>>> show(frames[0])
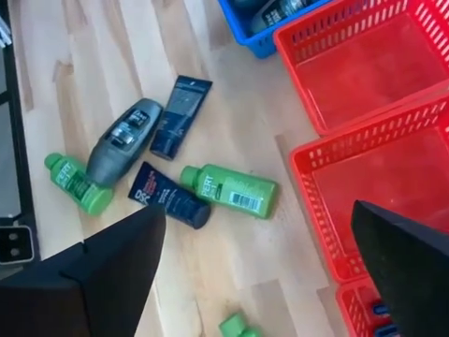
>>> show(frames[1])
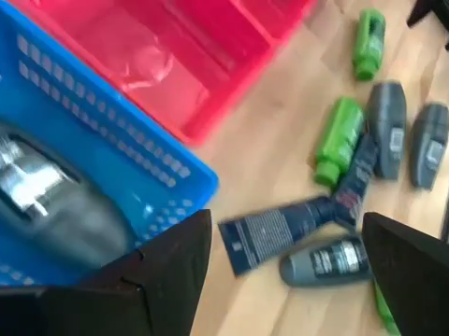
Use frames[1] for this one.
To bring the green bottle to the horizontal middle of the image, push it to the left.
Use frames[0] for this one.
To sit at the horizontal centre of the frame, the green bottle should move right.
